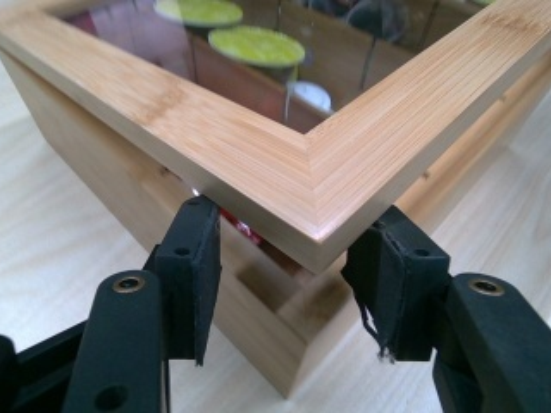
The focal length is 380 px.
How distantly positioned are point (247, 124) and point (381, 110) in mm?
35

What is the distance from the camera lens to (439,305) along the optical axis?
75 millimetres

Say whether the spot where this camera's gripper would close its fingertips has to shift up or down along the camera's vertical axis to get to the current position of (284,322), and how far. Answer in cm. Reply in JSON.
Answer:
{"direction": "down", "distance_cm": 2.2}

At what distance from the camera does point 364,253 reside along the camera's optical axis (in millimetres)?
90

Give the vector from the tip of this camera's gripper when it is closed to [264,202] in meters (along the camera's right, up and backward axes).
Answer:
(-0.006, 0.008, 0.034)

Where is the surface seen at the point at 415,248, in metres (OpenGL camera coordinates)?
(0.028, -0.008, -0.076)

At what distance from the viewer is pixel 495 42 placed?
0.129 m

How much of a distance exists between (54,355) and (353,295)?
6.9 centimetres

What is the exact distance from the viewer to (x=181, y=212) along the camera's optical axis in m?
0.089

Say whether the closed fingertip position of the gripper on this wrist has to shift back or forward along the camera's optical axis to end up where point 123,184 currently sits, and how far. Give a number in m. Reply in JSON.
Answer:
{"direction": "forward", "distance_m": 0.044}

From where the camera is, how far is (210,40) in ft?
0.643

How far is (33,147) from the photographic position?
0.807ft

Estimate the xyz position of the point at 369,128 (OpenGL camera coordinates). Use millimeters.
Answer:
(23, 19, -94)

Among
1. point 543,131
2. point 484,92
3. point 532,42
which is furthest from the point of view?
point 543,131

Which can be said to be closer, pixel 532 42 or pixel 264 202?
pixel 264 202

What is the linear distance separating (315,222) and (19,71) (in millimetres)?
190

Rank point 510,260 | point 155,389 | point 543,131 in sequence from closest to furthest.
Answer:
point 155,389 → point 510,260 → point 543,131

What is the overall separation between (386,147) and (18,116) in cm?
28.5

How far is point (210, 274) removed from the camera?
3.29 inches

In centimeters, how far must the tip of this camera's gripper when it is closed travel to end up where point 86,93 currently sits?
8.0

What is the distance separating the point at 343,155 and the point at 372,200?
0.013 m

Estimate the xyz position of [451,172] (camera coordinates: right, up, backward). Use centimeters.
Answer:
(6.4, 1.2, -14.0)

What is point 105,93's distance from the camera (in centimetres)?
11.4

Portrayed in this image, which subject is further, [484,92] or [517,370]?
[484,92]

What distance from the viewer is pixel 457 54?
12.3cm

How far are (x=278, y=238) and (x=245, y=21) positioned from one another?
181mm

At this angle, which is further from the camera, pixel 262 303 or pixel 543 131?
pixel 543 131
